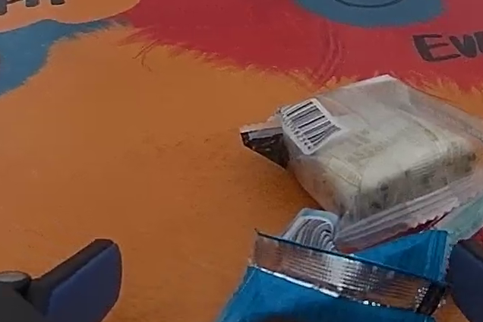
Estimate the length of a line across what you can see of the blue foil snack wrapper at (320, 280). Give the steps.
Physical span ≈ 5.2 cm
Endpoints: (249, 262), (434, 311)
Apparent span = √((434 - 249)² + (311 - 262)²) = 191 px
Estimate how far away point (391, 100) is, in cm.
18.9
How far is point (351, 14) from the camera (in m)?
0.32
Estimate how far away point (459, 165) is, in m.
0.16
